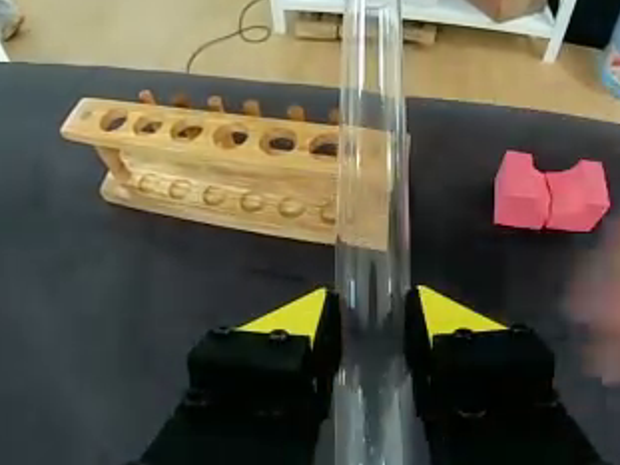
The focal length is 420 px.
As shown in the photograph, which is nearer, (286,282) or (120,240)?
(286,282)

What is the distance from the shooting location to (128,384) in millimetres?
261

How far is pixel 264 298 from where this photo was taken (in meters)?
0.285

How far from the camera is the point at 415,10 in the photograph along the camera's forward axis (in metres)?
1.366

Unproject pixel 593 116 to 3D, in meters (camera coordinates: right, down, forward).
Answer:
(1.036, -0.388, 1.254)

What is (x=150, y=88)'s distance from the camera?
1.283 feet

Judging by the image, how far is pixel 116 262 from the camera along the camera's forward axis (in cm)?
30.5

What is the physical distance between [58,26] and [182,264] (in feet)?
7.833

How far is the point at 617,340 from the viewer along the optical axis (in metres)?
0.236

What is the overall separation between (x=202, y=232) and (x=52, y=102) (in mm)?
266

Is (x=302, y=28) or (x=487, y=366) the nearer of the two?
(x=487, y=366)

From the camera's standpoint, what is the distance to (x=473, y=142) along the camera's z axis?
0.330 metres

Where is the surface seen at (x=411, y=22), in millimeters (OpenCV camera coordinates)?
(388, -820, 1476)

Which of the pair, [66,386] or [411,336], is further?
[66,386]

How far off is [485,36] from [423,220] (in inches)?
61.58

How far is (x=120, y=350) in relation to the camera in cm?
27.2

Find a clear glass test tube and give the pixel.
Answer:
(373, 276)

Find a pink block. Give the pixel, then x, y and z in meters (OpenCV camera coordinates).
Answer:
(559, 188), at (0.184, -0.026, 0.274)
